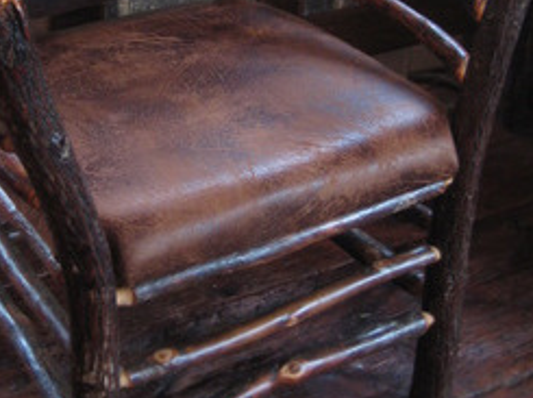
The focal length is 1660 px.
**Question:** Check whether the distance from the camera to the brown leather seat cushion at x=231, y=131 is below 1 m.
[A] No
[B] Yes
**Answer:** [A] No

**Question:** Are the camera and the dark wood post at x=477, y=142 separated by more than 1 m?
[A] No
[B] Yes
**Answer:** [B] Yes

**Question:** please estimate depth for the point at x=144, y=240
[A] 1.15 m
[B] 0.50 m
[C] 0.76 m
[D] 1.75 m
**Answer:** [D] 1.75 m

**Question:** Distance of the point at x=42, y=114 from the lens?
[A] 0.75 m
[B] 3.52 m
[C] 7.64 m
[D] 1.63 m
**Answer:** [D] 1.63 m

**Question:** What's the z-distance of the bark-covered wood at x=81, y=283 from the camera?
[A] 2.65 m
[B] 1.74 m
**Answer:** [B] 1.74 m

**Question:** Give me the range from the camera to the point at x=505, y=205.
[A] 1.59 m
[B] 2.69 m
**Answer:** [B] 2.69 m

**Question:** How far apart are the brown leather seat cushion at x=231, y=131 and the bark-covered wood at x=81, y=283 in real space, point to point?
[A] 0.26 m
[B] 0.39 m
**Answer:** [A] 0.26 m

